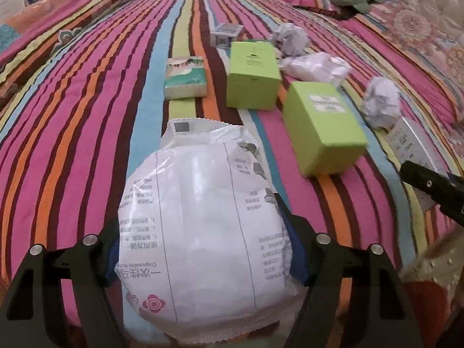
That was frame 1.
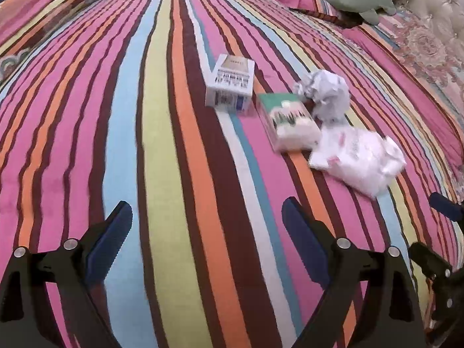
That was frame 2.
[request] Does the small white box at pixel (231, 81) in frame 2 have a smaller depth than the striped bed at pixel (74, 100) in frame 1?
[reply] yes
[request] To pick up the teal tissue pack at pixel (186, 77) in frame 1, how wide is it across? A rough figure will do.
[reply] 5cm
